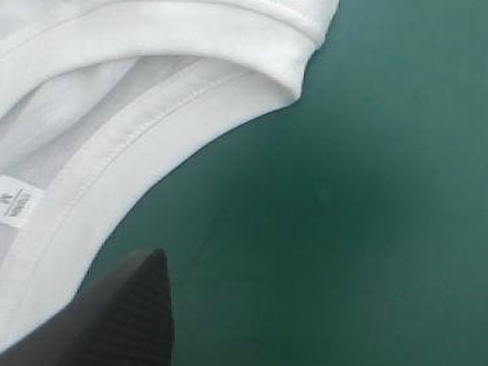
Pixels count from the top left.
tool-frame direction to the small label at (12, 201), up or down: Down
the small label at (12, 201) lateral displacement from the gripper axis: Left: 11 cm
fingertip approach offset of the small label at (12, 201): 10 cm
